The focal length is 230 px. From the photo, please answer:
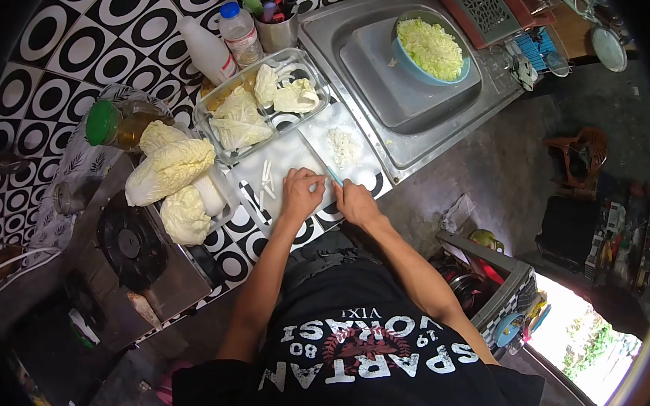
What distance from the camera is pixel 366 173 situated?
53.7 centimetres

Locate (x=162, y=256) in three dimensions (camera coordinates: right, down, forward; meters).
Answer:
(-0.348, 0.113, 0.388)

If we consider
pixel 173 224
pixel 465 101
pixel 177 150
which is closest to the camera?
pixel 177 150

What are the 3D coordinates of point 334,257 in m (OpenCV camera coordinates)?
(0.019, 0.108, 0.449)

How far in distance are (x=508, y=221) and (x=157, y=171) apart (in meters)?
2.284

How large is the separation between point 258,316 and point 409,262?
0.283 metres

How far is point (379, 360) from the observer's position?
205 mm

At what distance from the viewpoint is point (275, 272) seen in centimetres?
39.4

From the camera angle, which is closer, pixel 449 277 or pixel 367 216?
pixel 367 216

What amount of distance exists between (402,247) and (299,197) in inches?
8.73

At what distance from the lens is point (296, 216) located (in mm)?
447

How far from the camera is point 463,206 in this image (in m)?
1.458

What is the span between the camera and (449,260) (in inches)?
52.84

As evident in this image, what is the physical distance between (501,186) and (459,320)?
68.53 inches

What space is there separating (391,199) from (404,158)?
92.0cm

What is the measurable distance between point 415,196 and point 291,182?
1170 millimetres

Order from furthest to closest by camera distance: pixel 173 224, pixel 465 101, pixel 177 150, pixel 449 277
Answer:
pixel 449 277 → pixel 465 101 → pixel 173 224 → pixel 177 150

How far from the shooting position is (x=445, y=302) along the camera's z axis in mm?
327

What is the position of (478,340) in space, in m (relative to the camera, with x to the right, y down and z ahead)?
(0.240, 0.212, 0.245)

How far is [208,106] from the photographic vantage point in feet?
1.503

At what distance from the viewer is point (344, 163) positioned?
0.524 m

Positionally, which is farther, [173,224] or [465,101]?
[465,101]

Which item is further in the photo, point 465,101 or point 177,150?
point 465,101
